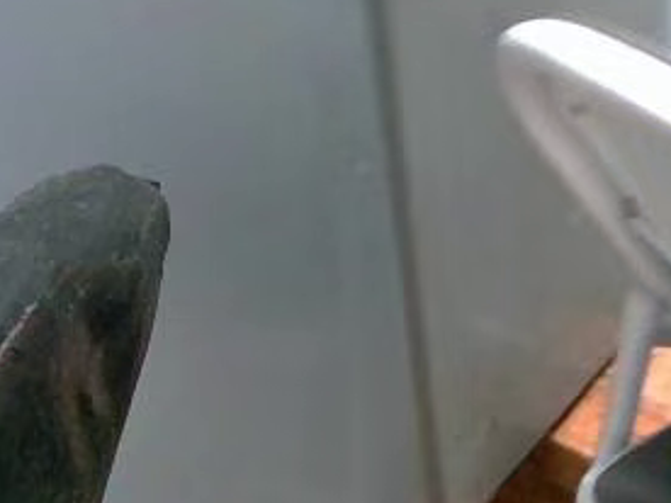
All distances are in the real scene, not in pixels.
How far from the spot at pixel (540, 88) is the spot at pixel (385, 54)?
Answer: about 16.0 centimetres
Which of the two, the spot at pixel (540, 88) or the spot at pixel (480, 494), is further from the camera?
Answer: the spot at pixel (480, 494)
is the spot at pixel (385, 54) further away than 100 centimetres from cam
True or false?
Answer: false
